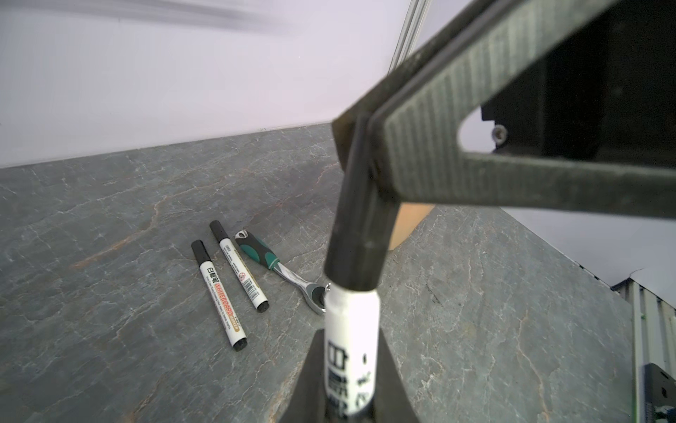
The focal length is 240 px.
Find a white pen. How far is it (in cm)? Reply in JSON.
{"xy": [226, 312], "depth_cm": 24.8}
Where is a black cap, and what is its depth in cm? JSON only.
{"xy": [202, 257], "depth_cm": 28.6}
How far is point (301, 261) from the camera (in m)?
0.328
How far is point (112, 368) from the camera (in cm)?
20.7
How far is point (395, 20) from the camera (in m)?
0.648
